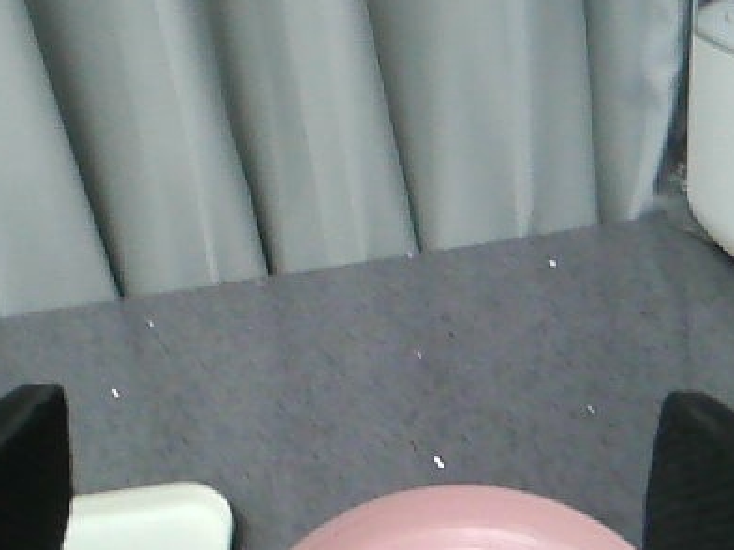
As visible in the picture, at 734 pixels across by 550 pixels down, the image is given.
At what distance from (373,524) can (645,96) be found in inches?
17.07

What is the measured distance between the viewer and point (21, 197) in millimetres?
735

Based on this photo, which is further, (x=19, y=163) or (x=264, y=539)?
(x=19, y=163)

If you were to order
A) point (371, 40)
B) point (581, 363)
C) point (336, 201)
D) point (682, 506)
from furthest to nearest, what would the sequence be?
1. point (336, 201)
2. point (371, 40)
3. point (581, 363)
4. point (682, 506)

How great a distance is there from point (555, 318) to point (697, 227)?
15.3cm

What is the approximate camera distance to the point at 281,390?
0.633 metres

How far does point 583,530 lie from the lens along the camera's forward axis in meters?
0.448

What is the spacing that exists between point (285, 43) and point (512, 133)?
0.195 meters

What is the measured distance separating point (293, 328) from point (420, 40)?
0.244 metres

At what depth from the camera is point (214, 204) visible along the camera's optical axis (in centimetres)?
75.1

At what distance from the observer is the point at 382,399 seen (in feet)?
1.991

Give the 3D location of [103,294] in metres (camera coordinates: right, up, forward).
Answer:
(-0.221, -0.016, 0.783)

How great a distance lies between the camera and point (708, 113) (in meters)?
0.645

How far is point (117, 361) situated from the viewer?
70.0 centimetres

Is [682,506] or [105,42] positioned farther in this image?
[105,42]

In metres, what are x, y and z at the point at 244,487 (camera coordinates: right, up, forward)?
(-0.071, -0.123, 0.549)

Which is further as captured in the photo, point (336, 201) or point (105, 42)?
point (336, 201)

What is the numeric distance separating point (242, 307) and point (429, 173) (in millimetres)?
189

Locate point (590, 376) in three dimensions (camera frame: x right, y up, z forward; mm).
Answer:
(143, -65, 597)

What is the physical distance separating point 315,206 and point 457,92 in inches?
5.96

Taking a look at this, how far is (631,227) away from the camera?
76.7cm

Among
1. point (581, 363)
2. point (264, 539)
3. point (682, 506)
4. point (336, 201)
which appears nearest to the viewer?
point (682, 506)

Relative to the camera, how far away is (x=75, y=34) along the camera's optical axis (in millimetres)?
696
